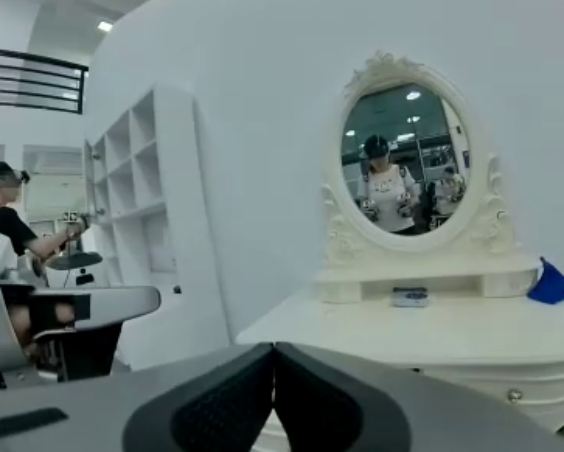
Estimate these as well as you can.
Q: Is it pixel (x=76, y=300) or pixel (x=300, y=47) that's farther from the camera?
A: pixel (x=300, y=47)
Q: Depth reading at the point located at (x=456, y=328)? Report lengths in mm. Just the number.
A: 471
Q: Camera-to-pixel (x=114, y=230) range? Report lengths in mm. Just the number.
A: 1369
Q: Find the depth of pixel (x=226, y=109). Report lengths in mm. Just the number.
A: 1110
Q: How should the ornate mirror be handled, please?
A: Gently, without knocking the glass.
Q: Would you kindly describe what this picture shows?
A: A gripper is facing a cream-white dressing table with an ornate oval mirror that reflects a person in a dark headset, with a white shelving unit and another person off to the left.
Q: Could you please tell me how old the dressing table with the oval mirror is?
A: I'm sorry, but the photo can't tell me how old the dressing table is.
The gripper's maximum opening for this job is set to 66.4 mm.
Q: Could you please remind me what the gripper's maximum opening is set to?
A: It is set to 66.4 mm.
